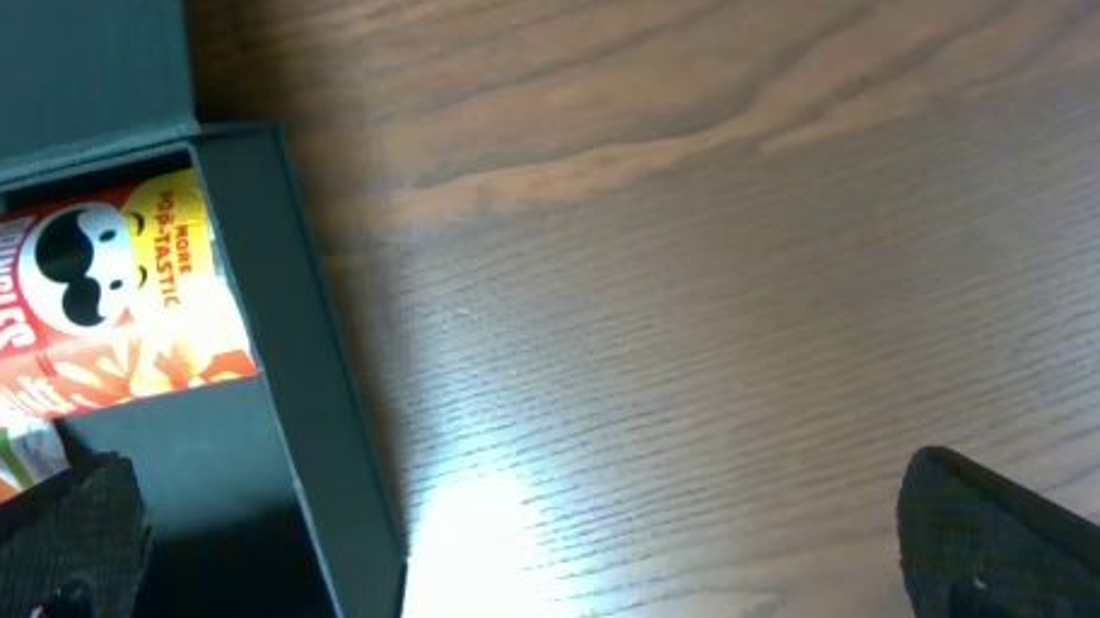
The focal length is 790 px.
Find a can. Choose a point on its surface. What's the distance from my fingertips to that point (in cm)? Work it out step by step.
Where the fingertips would meet: at (507, 511), depth ~ 9.5 cm
Can: at (59, 312), depth ~ 21.4 cm
Ahead = object depth - fingertip depth = 21.4 - 9.5 = 11.9 cm
Right of the fingertips ~ -12.4 cm
Down from the fingertips ~ -1.0 cm
Straight-line distance = sqrt(ahead**2 + right**2 + down**2) = sqrt(11.9**2 + (-12.4)**2 + (-1.0)**2) = 17.2 cm
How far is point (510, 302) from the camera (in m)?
0.29
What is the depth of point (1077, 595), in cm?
6.6
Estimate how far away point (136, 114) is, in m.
0.20
